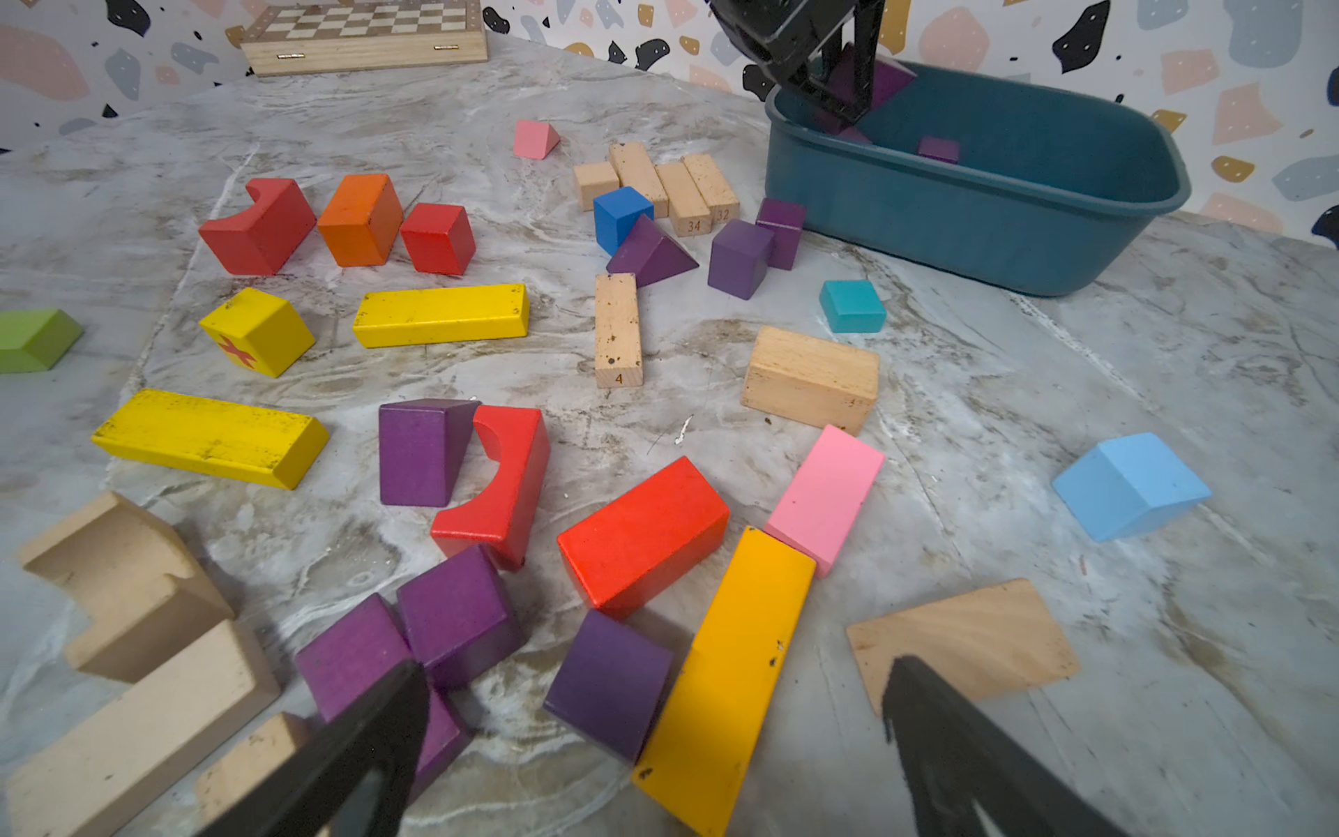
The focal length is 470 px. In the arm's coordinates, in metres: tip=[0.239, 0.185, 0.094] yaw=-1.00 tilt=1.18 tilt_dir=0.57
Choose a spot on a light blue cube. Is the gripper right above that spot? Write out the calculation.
Light blue cube: pixel (1127, 489)
Going straight down, the gripper lands at: (661, 742)
Error right in the picture ≈ 0.185 m
Error up in the picture ≈ 0.079 m
Picture right, in the arm's axes = (cos(yaw), sin(yaw)) = (cos(-1.00), sin(-1.00)) = (0.540, -0.841)
Picture up, in the arm's axes = (-sin(yaw), cos(yaw)) = (0.841, 0.540)
Move = error right × picture right + error up × picture up = 0.185 × (0.540, -0.841) + 0.079 × (0.841, 0.540) = (0.166, -0.113) m
Goal = tip + move = (0.239, 0.185) + (0.166, -0.113) = (0.405, 0.072) m
Distance to move = √(0.166² + (-0.113)²) = 0.201 m
Lined up (within 0.02 m)? 0.201 ≥ 0.02, so no
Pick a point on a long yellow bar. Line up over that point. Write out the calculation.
Long yellow bar: pixel (690, 771)
Going straight down, the gripper lands at: (661, 742)
Error right in the picture ≈ 0.009 m
Error up in the picture ≈ -0.007 m
Picture right, in the arm's axes = (cos(yaw), sin(yaw)) = (cos(-1.00), sin(-1.00)) = (0.540, -0.841)
Picture up, in the arm's axes = (-sin(yaw), cos(yaw)) = (0.841, 0.540)
Move = error right × picture right + error up × picture up = 0.009 × (0.540, -0.841) + (-0.007) × (0.841, 0.540) = (-0.001, -0.011) m
Goal = tip + move = (0.239, 0.185) + (-0.001, -0.011) = (0.238, 0.174) m
Distance to move = √((-0.001)² + (-0.011)²) = 0.011 m
Already lined up (within 0.02 m)? 0.011 < 0.02, so yes
